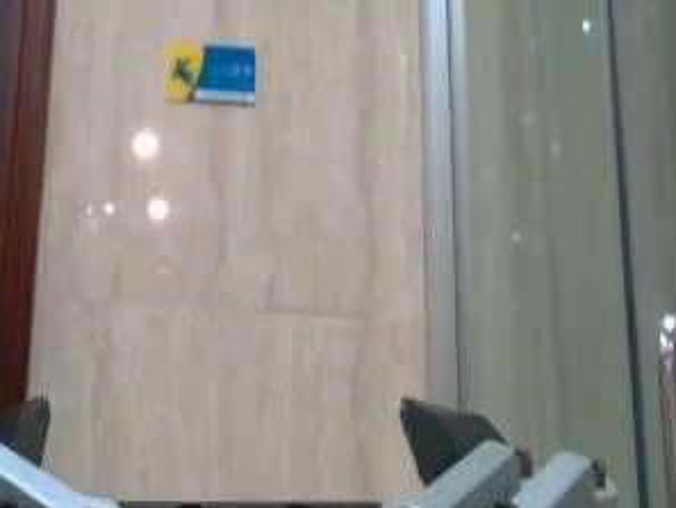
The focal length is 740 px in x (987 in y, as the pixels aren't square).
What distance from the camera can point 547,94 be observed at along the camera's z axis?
2.826 feet

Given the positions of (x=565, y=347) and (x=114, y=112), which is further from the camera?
(x=114, y=112)

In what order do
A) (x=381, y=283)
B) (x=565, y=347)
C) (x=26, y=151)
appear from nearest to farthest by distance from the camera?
1. (x=565, y=347)
2. (x=26, y=151)
3. (x=381, y=283)

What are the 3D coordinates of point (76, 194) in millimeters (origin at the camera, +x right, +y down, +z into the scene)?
(-340, -57, 922)

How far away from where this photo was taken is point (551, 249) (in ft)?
2.70

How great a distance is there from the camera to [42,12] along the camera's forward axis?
92.3 centimetres

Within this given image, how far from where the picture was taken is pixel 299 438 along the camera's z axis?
0.94m

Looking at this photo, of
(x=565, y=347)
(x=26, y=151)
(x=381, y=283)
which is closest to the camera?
(x=565, y=347)

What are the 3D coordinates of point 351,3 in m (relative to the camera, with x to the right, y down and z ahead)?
(0.016, -0.263, 1.041)

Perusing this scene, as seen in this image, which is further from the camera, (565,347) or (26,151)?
(26,151)

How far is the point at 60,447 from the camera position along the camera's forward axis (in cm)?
87.7

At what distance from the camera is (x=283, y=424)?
0.94 meters

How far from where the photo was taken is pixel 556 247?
812 mm

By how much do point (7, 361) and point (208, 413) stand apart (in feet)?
0.83

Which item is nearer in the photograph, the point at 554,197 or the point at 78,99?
the point at 554,197

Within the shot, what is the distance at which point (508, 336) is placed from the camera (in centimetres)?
90.4

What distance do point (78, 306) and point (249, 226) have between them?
9.19 inches

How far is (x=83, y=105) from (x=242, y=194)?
0.23 m

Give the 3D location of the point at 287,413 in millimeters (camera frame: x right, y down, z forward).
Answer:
(-66, 148, 946)

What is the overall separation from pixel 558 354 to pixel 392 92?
0.37m

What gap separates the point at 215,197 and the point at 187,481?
0.891 ft

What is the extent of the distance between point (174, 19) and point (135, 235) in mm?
232

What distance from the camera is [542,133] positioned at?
85.9 centimetres
